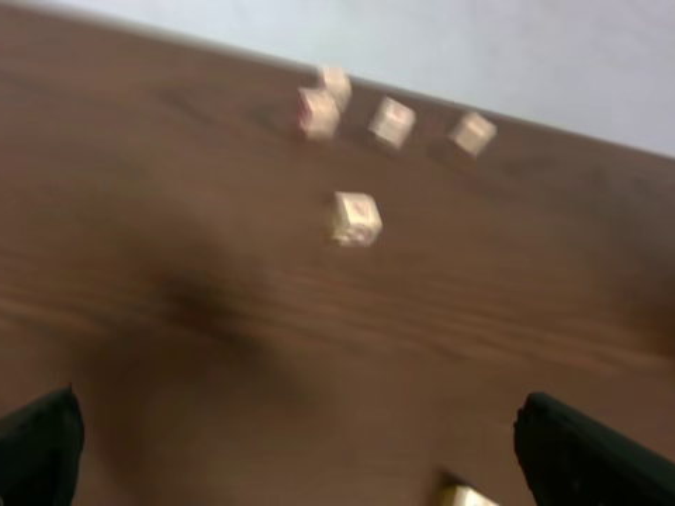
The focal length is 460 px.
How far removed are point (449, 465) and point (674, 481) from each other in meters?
0.291

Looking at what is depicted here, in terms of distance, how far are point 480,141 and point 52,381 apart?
18.97 inches

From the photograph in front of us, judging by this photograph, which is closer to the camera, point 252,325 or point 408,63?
point 252,325

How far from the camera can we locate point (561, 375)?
0.412 m

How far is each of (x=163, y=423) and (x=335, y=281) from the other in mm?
171

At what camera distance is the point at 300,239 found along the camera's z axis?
1.282 ft

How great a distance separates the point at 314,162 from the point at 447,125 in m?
0.212

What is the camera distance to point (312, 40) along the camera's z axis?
20.30 inches

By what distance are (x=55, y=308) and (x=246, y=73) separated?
12.77 inches

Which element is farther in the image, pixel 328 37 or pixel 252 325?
pixel 328 37

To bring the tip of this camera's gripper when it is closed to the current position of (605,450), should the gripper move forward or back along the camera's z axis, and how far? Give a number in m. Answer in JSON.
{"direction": "back", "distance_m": 0.022}

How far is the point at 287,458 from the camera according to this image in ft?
0.944

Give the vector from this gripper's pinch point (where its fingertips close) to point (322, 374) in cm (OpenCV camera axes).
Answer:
(-0.3, 5.4, 23.5)

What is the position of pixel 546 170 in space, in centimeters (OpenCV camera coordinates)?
(26.1, -10.4, 59.6)

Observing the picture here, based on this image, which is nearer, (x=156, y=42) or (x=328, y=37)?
(x=156, y=42)

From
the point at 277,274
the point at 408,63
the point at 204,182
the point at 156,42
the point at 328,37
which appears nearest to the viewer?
the point at 277,274

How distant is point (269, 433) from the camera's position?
292 mm

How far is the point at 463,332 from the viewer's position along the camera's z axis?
0.400 meters

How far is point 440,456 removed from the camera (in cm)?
32.9

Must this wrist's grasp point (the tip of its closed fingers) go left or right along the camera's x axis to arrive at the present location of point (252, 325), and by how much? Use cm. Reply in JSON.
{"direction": "left", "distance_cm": 5.4}

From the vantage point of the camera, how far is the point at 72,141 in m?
0.361

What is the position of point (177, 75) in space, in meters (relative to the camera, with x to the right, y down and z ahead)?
(-0.163, -0.181, 0.452)

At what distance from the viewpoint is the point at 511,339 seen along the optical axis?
1.361 feet

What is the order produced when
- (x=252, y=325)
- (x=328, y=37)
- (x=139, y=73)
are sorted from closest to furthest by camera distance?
(x=252, y=325) → (x=139, y=73) → (x=328, y=37)

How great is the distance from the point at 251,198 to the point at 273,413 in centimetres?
18.5

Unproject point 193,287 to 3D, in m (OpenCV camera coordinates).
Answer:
(-0.107, 0.025, 0.330)

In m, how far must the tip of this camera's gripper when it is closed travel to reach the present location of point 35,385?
0.240
